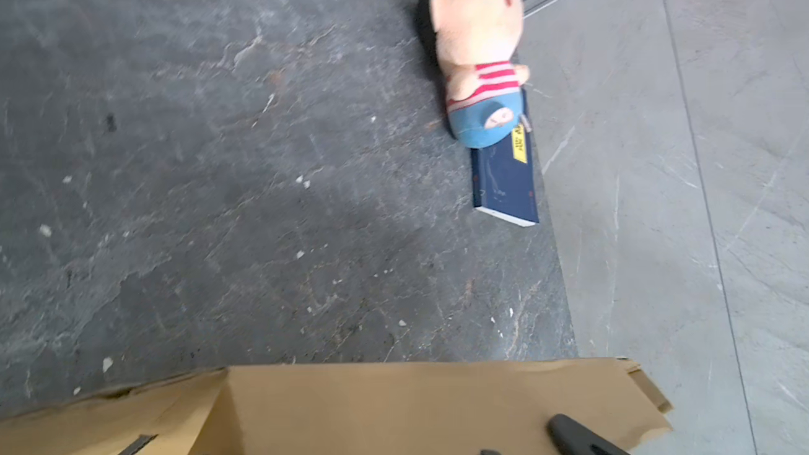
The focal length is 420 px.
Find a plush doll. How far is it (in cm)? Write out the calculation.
Position in the image: (471, 4)
Endpoints: (438, 64), (520, 37)
Size in the image = sqrt((520 - 438)**2 + (64 - 37)**2) = 86 px
Physical size ~ 8.3 cm
Depth = focal length * physical size / size in the image = 420 * 8.3 / 86 = 40.5 cm
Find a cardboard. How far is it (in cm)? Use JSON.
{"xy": [347, 447], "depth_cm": 10.6}
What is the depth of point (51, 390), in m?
0.20
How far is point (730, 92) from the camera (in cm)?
52.2
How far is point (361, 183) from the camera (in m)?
0.36
